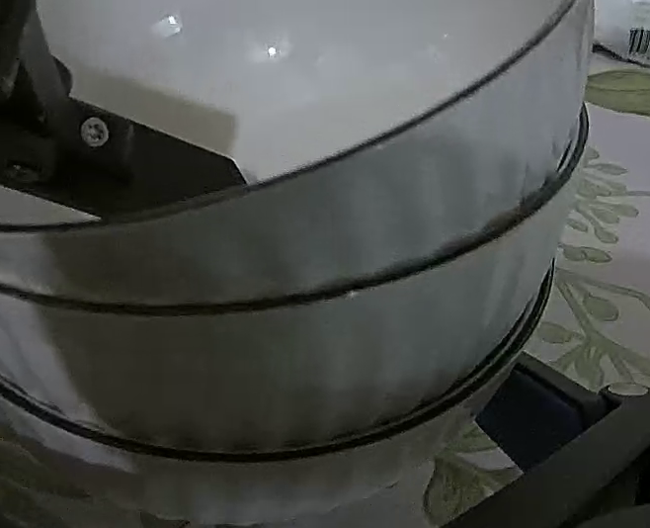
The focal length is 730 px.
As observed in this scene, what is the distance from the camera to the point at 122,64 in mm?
150

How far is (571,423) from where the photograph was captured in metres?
0.101

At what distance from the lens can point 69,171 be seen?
122 mm

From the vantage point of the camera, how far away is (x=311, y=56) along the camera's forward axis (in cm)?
15.2

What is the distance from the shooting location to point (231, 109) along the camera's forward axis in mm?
154

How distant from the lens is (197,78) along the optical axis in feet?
0.504

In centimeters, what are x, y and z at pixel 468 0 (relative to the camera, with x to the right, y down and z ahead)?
(2.8, -4.8, 13.1)

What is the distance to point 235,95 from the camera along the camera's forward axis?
15.4 cm

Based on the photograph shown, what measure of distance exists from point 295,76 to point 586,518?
111 mm

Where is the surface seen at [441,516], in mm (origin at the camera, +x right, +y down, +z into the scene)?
(28, 58, 163)

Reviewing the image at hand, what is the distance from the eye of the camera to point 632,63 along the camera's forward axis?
1.086ft

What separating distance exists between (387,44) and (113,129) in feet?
0.192

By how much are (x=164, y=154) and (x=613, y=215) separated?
180 mm

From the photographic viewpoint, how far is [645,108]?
301 millimetres

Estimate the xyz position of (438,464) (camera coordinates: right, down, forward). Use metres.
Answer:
(0.028, 0.049, 0.174)
